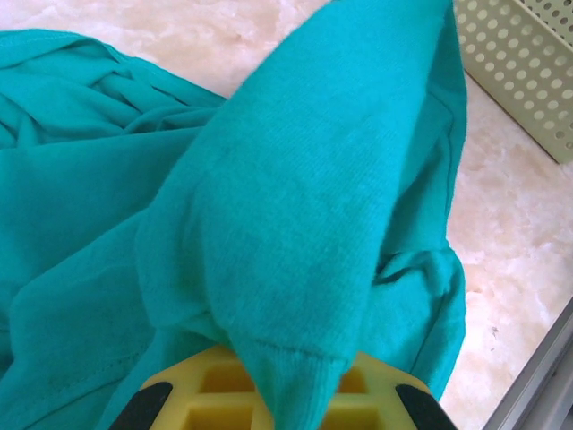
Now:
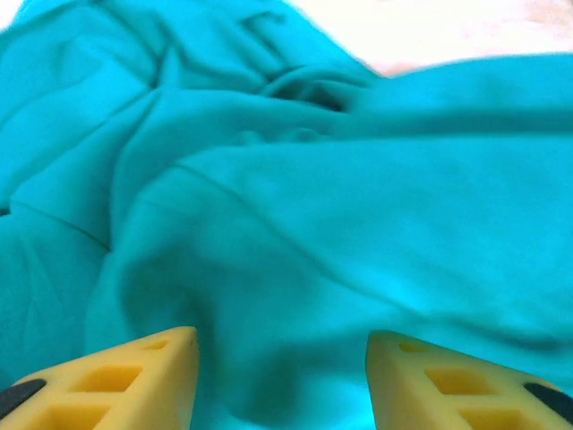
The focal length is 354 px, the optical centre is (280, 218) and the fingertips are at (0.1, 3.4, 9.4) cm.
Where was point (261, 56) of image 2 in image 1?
[116, 108]
